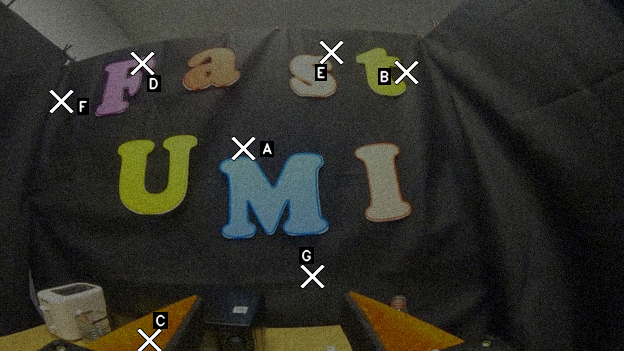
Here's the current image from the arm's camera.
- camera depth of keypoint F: 80 centimeters
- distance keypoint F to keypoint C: 137 centimeters
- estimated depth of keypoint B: 106 centimeters
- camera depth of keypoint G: 78 centimeters
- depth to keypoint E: 105 centimeters
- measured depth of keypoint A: 88 centimeters
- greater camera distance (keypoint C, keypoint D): Keypoint D
